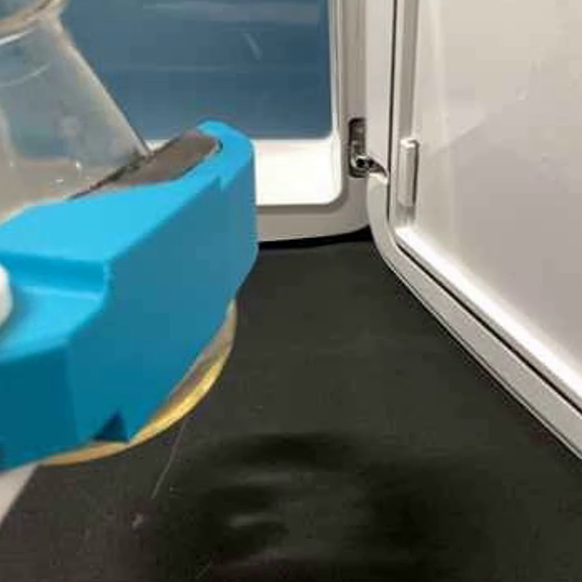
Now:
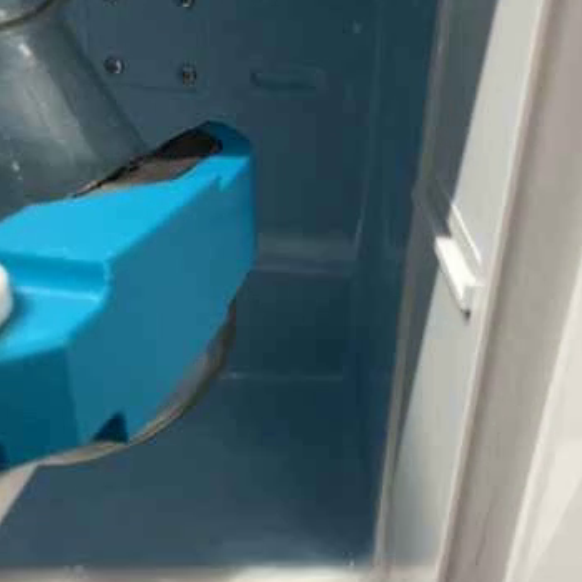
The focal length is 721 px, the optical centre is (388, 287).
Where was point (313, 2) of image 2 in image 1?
out of view
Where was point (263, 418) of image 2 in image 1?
[266, 86]
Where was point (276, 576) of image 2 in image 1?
[276, 141]
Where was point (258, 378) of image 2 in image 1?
[262, 69]
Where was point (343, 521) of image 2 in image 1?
[316, 122]
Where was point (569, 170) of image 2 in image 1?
out of view
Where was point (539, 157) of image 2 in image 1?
out of view
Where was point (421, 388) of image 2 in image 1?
out of view
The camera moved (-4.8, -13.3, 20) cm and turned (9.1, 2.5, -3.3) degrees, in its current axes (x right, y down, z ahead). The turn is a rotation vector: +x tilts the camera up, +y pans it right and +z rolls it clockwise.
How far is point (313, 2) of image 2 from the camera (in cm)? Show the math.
Same point in image 1: out of view, so can't triangulate
Depth by eye: about 30.3 cm
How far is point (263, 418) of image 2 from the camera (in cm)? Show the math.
Same point in image 1: (266, 86)
Lens distortion: small
With the camera's turn undone = (266, 86) rotated by (-9.1, -2.5, 3.3) degrees = (246, 197)
Disparity in y = 197 - 418 = -221 px
Pixels from centre = 197 - 287 = -90 px
Depth = (focal length * move down - pixels from centre * move ahead) / disparity = (721 * (-13.3) - (-90) * 20) / (-221) = (-9589.3 - (-1800)) / (-221) = -7789.3 / (-221) = 35.2 cm
